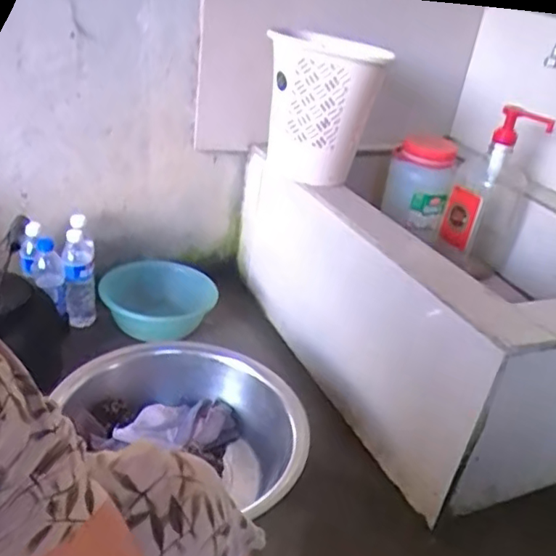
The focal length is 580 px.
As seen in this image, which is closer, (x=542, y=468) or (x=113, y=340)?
(x=542, y=468)

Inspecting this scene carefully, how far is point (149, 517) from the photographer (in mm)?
380

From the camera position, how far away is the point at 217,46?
3.970 feet

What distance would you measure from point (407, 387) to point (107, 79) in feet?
2.869

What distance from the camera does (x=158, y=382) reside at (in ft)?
3.599

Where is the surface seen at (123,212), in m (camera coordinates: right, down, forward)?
(-0.375, -0.159, 1.407)

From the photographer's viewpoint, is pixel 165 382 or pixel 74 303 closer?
pixel 165 382

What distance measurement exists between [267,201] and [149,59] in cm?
39.9

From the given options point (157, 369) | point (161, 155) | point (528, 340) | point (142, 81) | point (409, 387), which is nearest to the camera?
point (528, 340)

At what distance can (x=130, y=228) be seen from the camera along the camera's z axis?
1.437m

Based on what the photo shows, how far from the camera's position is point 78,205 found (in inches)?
52.49

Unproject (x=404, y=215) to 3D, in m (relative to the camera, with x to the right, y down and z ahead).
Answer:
(0.328, -0.161, 1.505)

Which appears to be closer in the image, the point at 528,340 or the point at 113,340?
the point at 528,340

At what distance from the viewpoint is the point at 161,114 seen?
51.73 inches

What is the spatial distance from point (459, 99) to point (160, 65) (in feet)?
2.107

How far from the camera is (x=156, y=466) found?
40.3 cm

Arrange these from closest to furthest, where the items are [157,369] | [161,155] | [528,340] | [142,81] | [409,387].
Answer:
[528,340] < [409,387] < [157,369] < [142,81] < [161,155]

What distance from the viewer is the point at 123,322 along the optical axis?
1247 mm

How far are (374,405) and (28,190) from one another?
86.4 centimetres

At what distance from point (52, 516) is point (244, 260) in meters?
1.214

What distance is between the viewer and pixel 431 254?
101.0 centimetres

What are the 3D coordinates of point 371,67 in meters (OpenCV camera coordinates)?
(0.181, -0.408, 1.130)

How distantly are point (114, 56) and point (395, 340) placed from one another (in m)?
0.811
